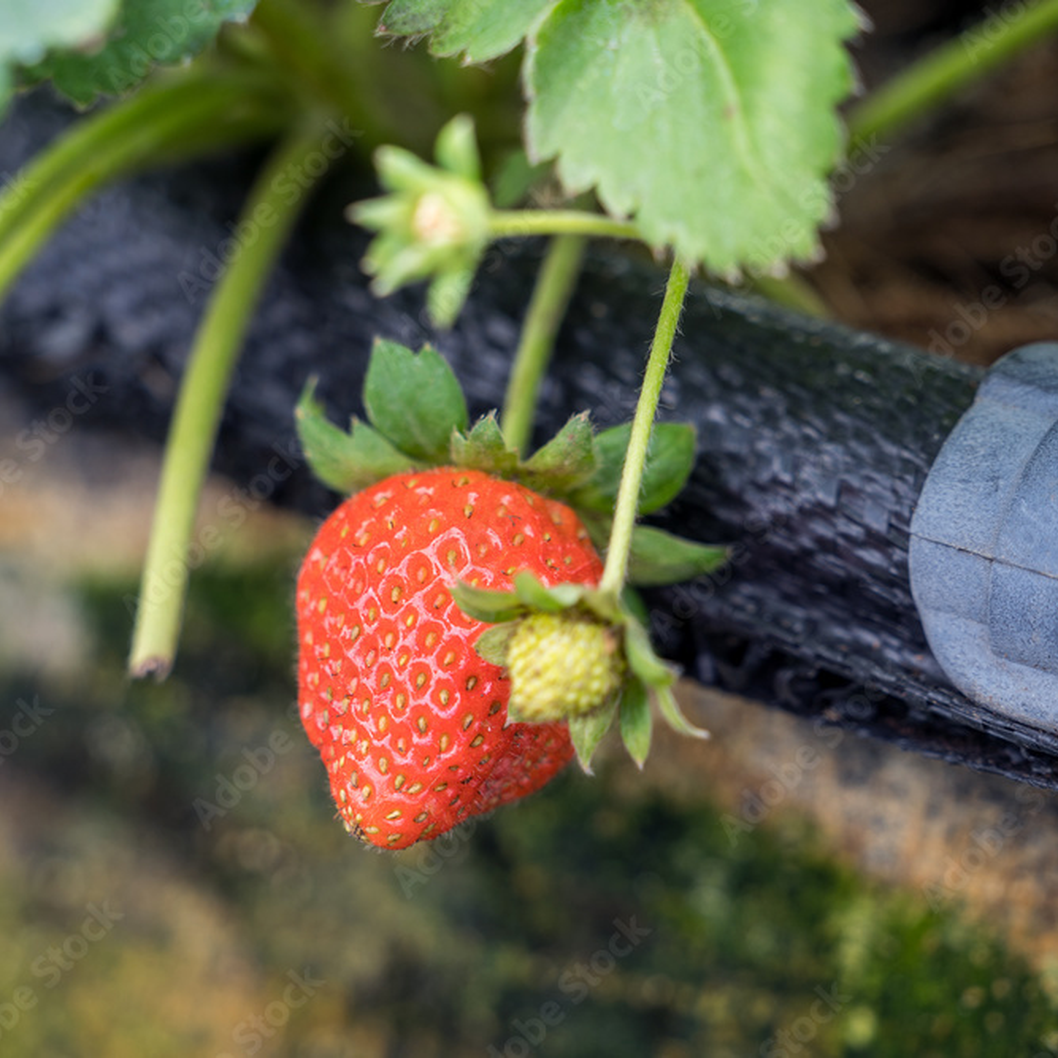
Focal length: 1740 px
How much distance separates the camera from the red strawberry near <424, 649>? It's roughly 161 millimeters from the lens.
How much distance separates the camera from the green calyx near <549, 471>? It's roughly 168 millimeters from the lens.
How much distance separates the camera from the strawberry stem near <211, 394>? It's roughly 200 millimeters from the lens.
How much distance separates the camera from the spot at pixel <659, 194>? It's roughly 154 millimeters from the lens.
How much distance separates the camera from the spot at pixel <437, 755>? It's roughly 162 millimeters from the lens.
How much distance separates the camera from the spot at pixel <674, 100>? It's roughly 156 millimeters from the lens.
